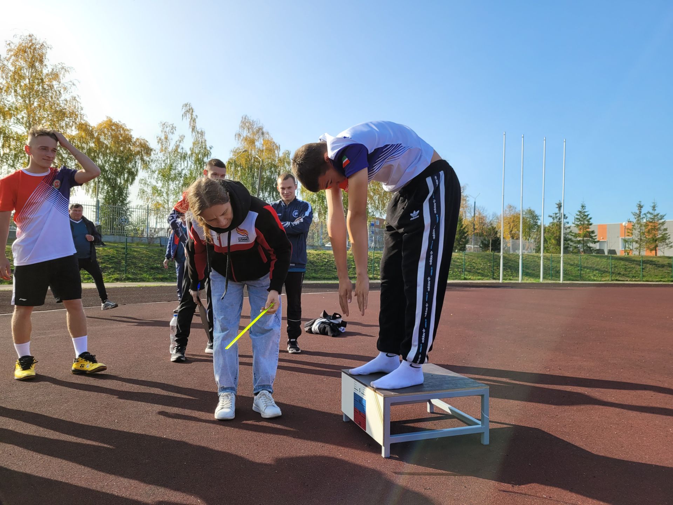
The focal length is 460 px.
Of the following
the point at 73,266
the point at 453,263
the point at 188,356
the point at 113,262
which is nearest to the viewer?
the point at 73,266

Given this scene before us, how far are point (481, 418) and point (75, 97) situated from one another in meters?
25.6

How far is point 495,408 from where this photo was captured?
3.58 m

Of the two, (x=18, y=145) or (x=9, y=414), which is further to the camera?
(x=18, y=145)

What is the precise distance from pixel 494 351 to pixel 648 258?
40.8m

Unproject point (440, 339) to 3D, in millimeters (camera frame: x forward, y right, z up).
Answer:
(6660, 1511, -1262)

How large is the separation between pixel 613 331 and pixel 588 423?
5.24m

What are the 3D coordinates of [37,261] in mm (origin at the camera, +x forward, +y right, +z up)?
(4105, -2670, -80)

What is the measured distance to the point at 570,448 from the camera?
2.79m

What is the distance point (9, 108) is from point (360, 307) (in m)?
23.6

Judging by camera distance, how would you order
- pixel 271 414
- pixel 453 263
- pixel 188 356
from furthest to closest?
pixel 453 263
pixel 188 356
pixel 271 414

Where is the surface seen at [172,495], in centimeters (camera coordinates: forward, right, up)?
(222, -79, -117)

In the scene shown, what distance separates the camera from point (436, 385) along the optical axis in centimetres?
287

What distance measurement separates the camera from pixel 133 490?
7.41ft

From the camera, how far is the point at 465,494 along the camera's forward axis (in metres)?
2.25

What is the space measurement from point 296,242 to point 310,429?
2.91m

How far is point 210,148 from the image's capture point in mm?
33688

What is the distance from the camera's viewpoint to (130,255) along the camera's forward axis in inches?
814

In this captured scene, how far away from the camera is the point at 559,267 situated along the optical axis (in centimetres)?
3503

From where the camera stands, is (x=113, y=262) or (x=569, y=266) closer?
(x=113, y=262)

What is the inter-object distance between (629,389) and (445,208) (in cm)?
278

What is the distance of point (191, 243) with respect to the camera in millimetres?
3590

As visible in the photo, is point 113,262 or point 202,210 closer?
point 202,210
